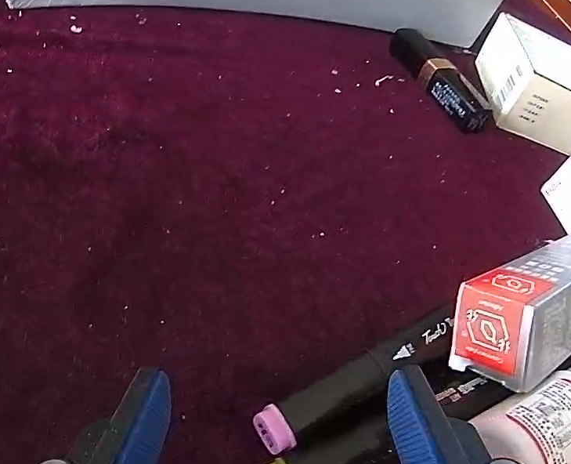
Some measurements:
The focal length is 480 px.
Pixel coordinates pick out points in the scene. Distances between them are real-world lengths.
The distance of the spot at column 18, row 385 from the spot at column 30, row 300 is about 27 millimetres.
Measured from the camera, the farther of the spot at column 438, row 447 and the spot at column 124, row 247 is the spot at column 124, row 247.
Taking depth into account, the spot at column 438, row 447 and the spot at column 323, row 49 are 215 millimetres apart.
The camera is separated from the spot at column 381, row 148 by 209 millimetres.
The camera is separated from the spot at column 18, row 385 by 115 millimetres.
The distance from the camera to the spot at column 323, row 49 is 246 millimetres.
Of the spot at column 102, row 100 and the spot at column 30, row 300, the lower depth value goes to the spot at column 30, row 300.
